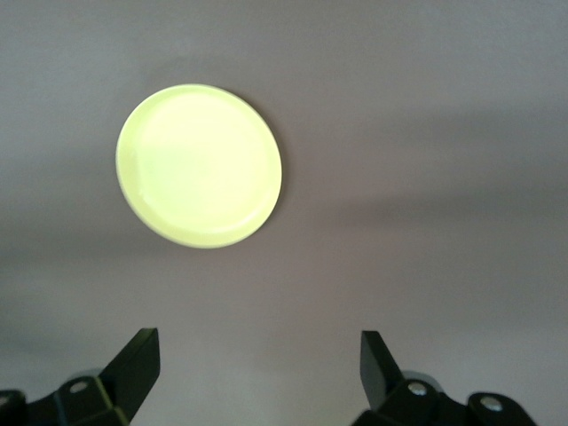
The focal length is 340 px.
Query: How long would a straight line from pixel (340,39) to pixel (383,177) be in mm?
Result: 155
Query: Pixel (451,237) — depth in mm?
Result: 419
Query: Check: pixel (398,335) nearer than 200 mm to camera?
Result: no
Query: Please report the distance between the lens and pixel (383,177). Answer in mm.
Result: 395
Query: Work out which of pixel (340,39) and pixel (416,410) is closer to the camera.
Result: pixel (416,410)
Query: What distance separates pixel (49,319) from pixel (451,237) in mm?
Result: 560
